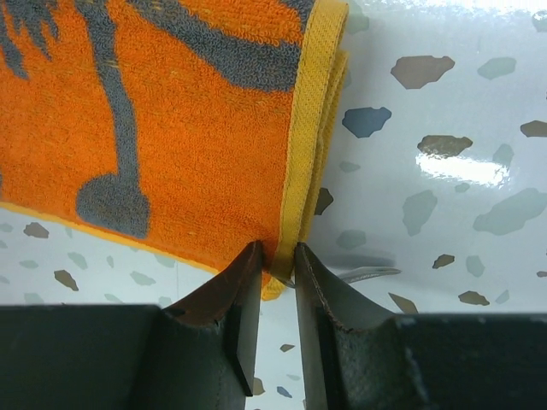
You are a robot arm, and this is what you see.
> Point 246,18 or point 332,168: which one is farther away from the camera? Return JSON.
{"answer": "point 332,168"}
> Which is closer: point 180,262, point 350,78? Return JSON.
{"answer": "point 350,78"}
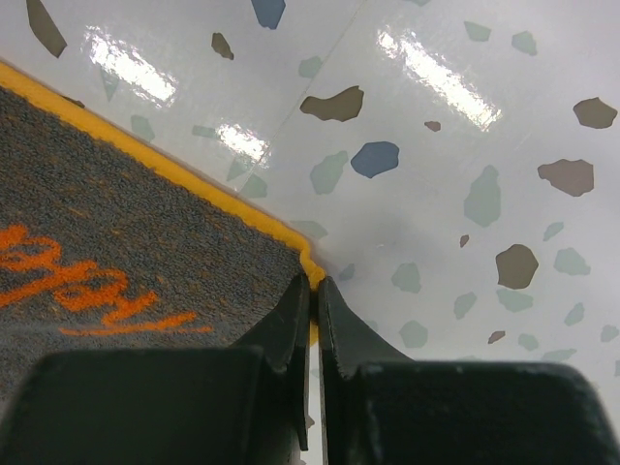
> Point 111,191 or point 18,355: which one is farther away from the camera? Return JSON.
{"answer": "point 18,355"}
> Which is closer: point 266,109, point 482,318? Return JSON.
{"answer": "point 266,109"}
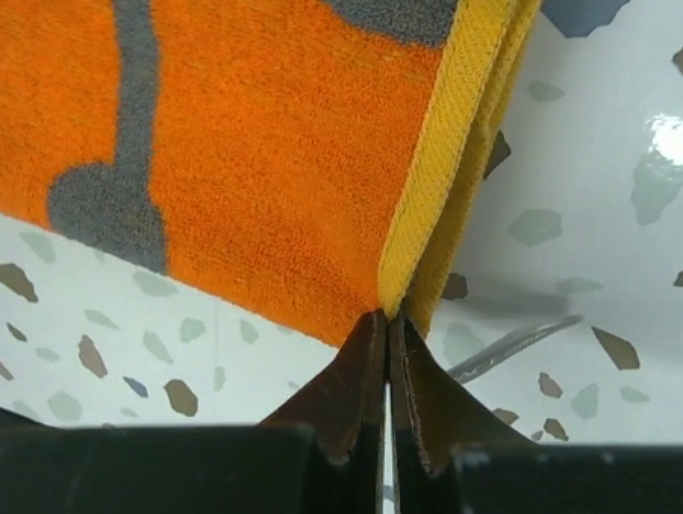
> Point 90,231 or point 665,129: which one is farther away from the camera? Return JSON.
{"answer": "point 90,231"}
> Which is closer: point 302,307, point 129,393? Return JSON.
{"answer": "point 302,307"}
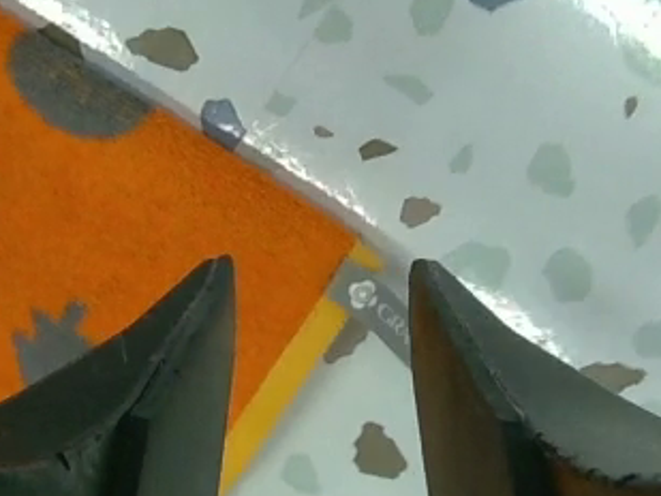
> Point 214,78 or point 170,358: which one is farther away from the camera? Return JSON.
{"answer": "point 214,78"}
> Which is closer: point 259,319, point 178,392? Return JSON.
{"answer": "point 178,392"}
